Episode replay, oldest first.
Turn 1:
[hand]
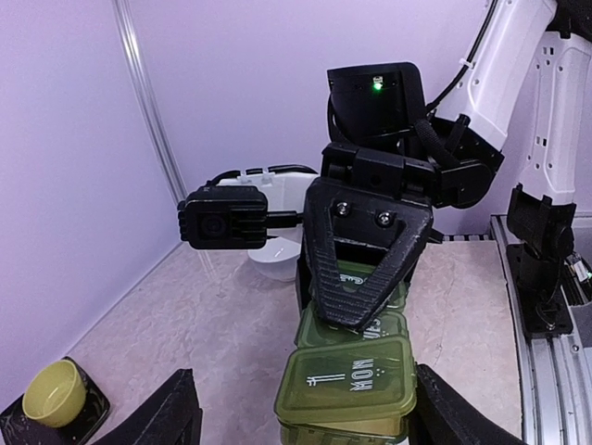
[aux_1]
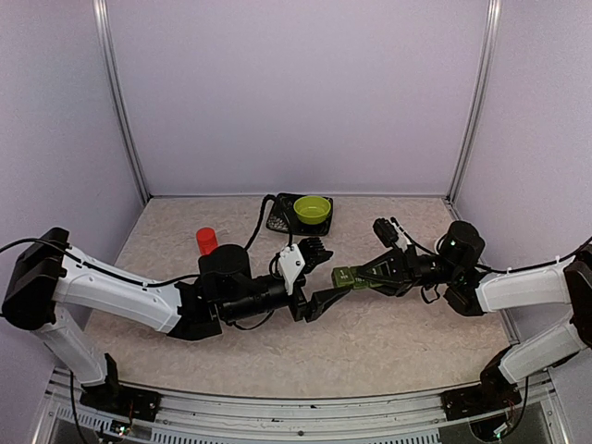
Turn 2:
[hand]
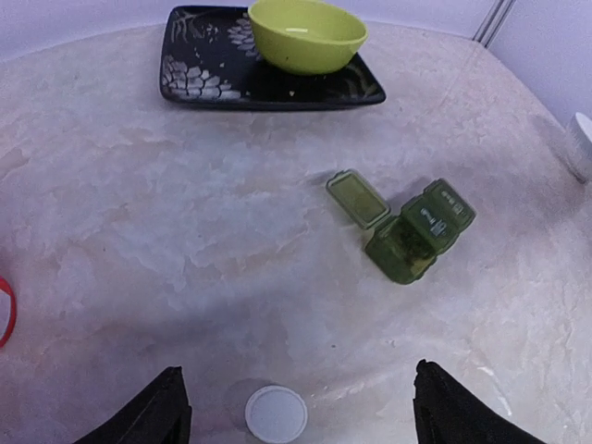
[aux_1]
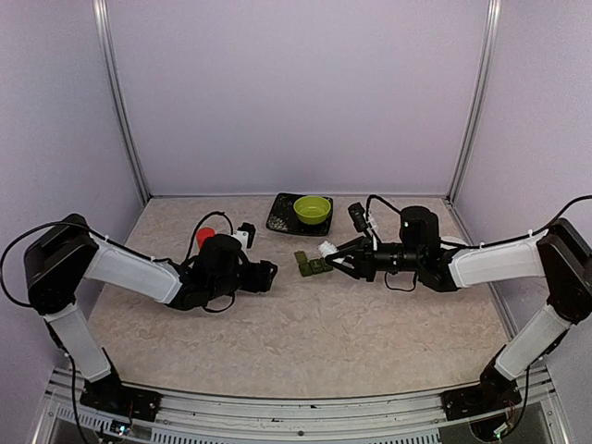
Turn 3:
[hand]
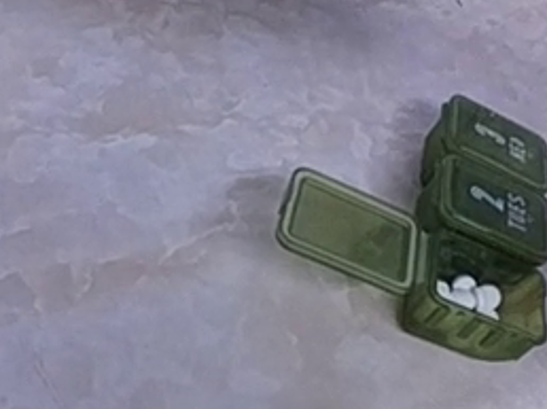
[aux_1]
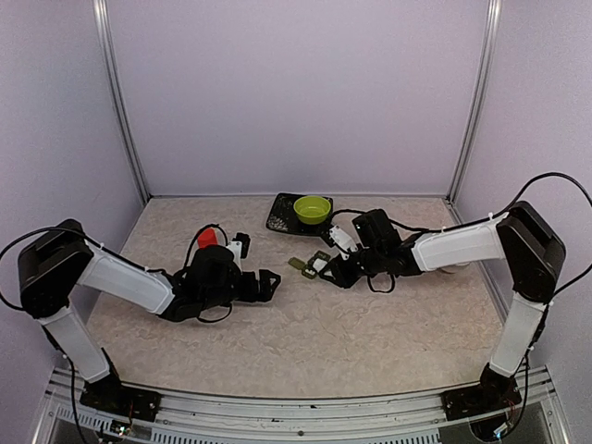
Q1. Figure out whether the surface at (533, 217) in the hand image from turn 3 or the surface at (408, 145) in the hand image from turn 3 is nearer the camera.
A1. The surface at (533, 217) in the hand image from turn 3

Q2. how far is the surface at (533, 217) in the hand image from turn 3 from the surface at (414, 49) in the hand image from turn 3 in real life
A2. Around 104 mm

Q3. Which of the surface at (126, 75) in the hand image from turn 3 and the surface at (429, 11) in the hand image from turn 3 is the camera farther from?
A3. The surface at (429, 11) in the hand image from turn 3

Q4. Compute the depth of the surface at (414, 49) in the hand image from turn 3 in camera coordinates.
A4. Around 301 mm

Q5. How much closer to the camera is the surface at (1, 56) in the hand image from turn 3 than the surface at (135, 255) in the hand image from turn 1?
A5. 472 mm

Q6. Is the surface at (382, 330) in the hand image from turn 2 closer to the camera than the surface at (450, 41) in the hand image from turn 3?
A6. Yep

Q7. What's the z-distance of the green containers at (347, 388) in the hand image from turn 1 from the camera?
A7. Around 88 mm

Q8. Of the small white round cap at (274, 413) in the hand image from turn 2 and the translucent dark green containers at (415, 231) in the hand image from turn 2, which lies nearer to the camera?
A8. The small white round cap

